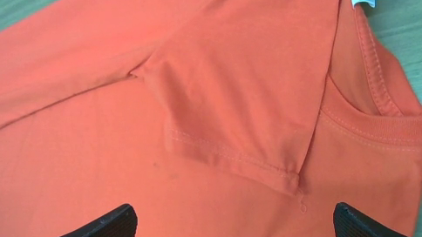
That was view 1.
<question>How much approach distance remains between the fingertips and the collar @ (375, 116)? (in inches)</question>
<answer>4.0 inches</answer>
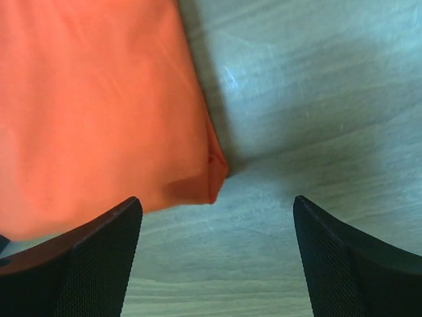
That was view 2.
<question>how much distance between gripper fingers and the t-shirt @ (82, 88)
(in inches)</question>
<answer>4.1 inches</answer>
